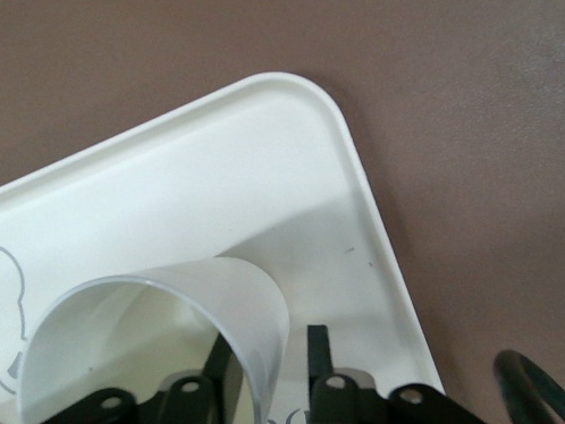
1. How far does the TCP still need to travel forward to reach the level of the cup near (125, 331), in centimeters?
1.4cm forward.
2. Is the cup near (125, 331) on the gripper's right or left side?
Left, as far as I can tell.
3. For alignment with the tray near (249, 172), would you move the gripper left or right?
Going by the photo, left.
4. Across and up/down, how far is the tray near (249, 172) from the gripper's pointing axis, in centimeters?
It's 1.2cm left and 6.2cm up.
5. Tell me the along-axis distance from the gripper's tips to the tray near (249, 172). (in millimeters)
Roughly 43mm.
